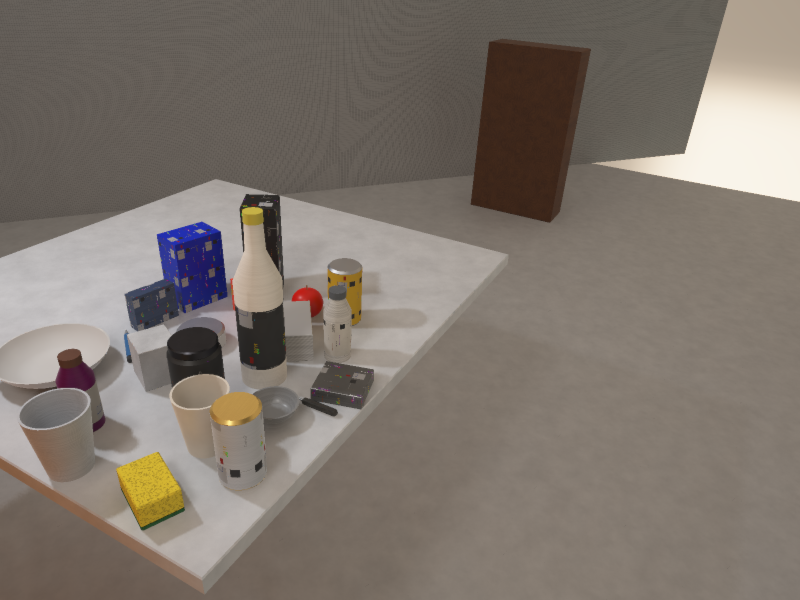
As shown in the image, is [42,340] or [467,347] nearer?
[42,340]

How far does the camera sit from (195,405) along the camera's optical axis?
88.6 cm

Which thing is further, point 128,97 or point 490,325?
point 128,97

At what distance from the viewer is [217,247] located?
1.202 m

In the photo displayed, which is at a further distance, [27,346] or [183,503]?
[27,346]

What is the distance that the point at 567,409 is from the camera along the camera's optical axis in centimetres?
222.4

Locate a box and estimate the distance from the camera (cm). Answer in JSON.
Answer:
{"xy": [151, 304], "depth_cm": 113.6}

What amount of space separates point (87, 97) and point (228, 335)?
9.172ft

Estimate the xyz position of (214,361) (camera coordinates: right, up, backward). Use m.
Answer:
(-0.272, -0.090, -0.890)

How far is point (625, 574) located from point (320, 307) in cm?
113.9

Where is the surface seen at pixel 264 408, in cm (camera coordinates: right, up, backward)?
(-21.5, -17.2, -96.1)

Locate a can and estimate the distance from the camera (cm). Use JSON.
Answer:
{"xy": [239, 440], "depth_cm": 77.2}

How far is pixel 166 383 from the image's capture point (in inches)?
39.49

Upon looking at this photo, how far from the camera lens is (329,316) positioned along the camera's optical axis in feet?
3.408

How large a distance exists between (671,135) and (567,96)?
2.288 meters

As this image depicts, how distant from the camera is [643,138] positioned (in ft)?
16.790

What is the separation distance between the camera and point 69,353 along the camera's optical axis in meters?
0.857

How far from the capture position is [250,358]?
0.979 m

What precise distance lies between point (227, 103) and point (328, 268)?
2836 mm
